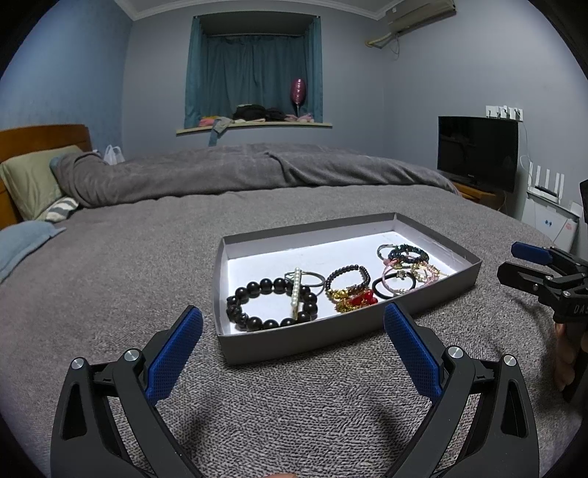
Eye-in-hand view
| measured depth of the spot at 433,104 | 150.0 cm |
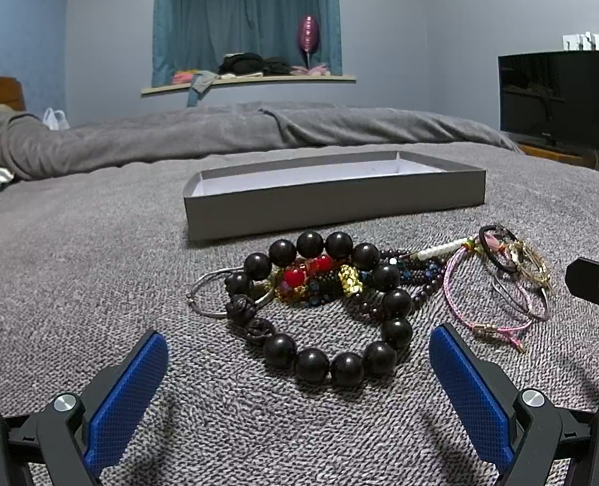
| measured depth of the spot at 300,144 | 86.3 cm |
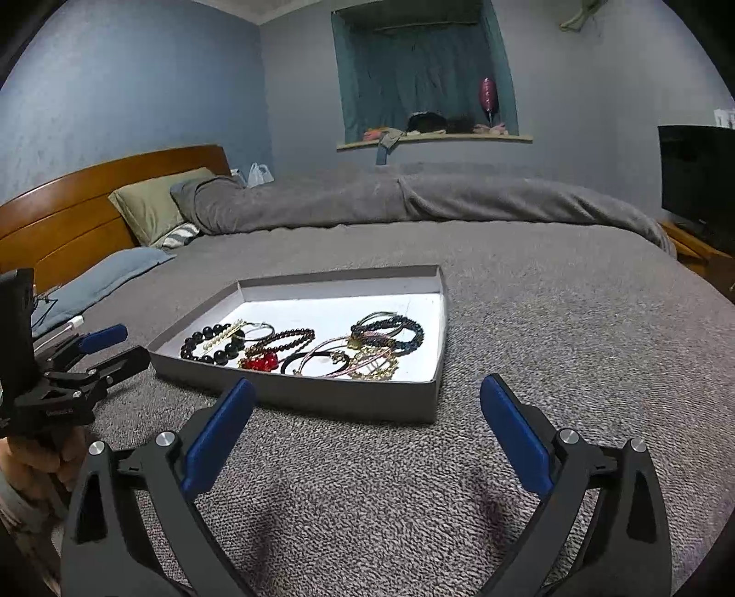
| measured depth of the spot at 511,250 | 43.3 cm |
